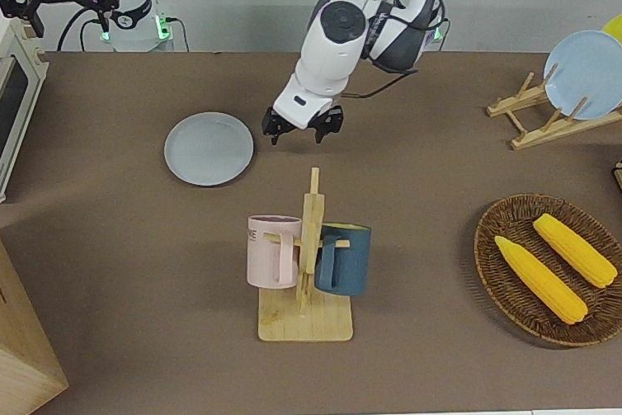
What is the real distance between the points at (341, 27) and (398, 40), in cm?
11.5
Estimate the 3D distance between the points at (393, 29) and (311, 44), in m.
0.138
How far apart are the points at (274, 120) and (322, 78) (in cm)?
16.6
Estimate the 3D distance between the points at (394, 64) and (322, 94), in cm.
12.2
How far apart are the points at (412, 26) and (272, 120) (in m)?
0.293
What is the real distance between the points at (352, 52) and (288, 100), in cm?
14.1
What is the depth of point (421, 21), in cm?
78.6
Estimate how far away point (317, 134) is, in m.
1.021
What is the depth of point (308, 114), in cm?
81.4
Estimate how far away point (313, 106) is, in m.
0.817
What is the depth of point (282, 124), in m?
0.954
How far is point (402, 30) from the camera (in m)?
0.781
